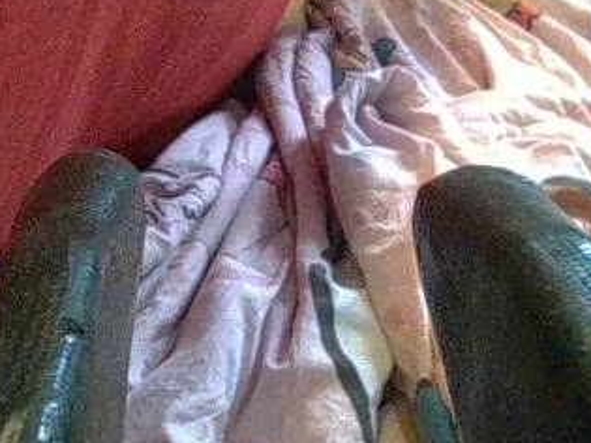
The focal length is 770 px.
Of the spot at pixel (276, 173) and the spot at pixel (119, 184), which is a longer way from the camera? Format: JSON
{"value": "spot at pixel (276, 173)"}
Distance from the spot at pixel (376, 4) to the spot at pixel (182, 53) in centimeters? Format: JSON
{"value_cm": 43.5}
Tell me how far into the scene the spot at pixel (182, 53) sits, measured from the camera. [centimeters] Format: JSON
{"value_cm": 43.6}
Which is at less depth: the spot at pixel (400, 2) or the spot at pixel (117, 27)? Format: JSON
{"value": "spot at pixel (117, 27)"}
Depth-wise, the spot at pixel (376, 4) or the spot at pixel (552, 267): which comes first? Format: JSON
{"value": "spot at pixel (552, 267)"}
